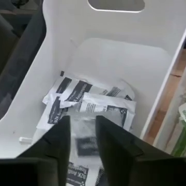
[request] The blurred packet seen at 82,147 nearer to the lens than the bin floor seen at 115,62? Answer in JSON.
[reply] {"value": true}
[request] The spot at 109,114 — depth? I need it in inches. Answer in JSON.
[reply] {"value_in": 6.5}
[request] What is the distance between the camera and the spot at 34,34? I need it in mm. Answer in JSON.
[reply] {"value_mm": 174}
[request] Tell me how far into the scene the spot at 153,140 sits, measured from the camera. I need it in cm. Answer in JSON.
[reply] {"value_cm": 16.4}
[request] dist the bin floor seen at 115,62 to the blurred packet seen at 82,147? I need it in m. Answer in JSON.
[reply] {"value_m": 0.103}
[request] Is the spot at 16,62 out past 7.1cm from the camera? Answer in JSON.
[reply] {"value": true}
